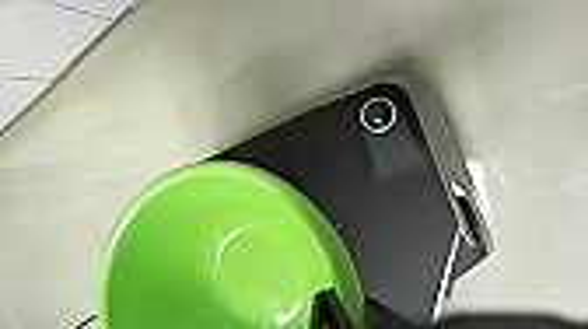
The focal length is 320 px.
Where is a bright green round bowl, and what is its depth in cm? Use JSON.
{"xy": [225, 253], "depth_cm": 17.9}
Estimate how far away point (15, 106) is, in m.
1.476
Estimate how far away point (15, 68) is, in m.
1.178
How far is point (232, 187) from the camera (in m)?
0.161
